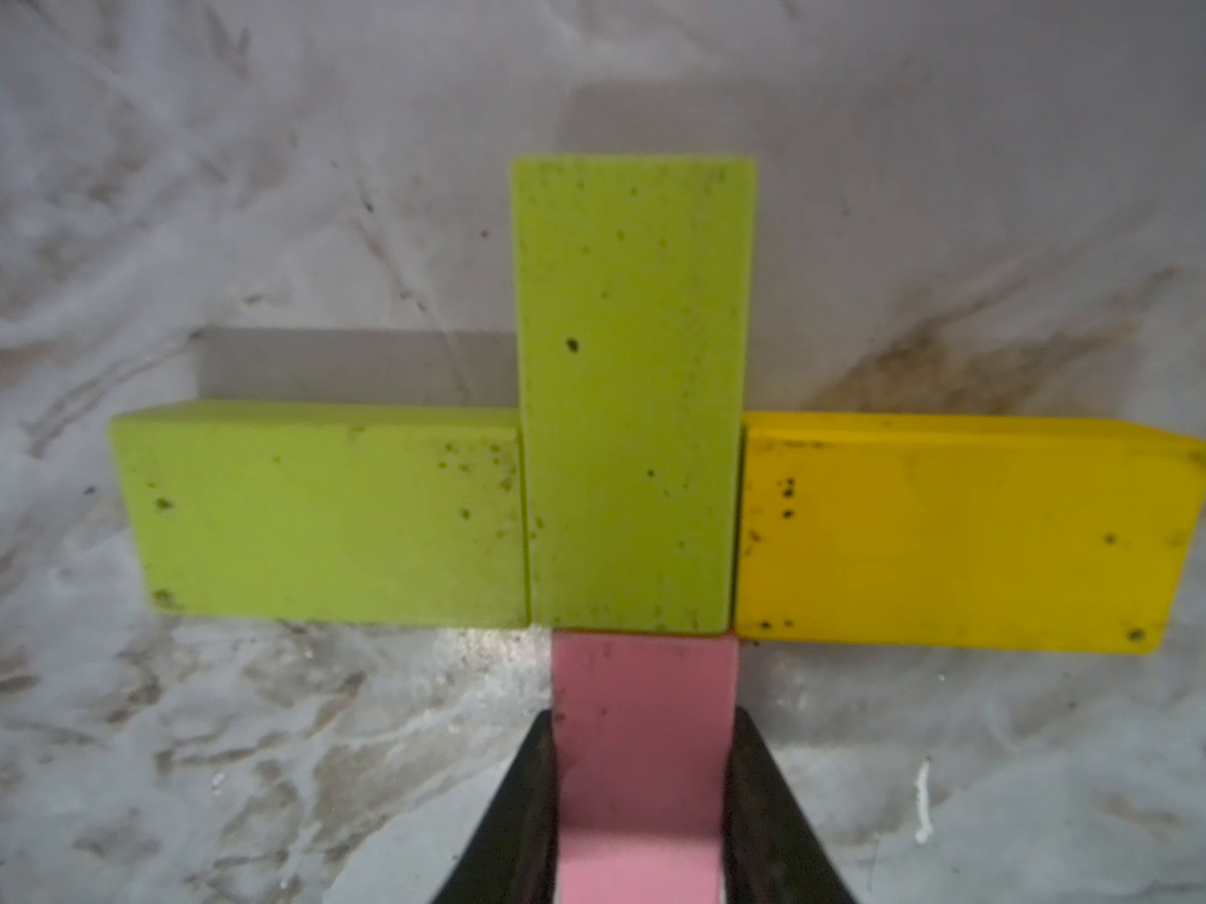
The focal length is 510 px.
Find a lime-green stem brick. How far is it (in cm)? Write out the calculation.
Position in the image: (631, 391)
Opposite edges: (519, 393), (743, 396)
Span in the image = √((743 − 519)² + (396 − 393)²) = 224 px
Actual span ≈ 2.9 cm
Depth = focal length × actual span ÷ span in the image = 510 × 2.9 ÷ 224 = 6.6 cm
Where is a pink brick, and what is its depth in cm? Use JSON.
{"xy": [641, 783], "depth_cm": 8.1}
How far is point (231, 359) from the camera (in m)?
0.083
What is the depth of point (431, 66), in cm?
7.1
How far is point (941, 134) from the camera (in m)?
0.069
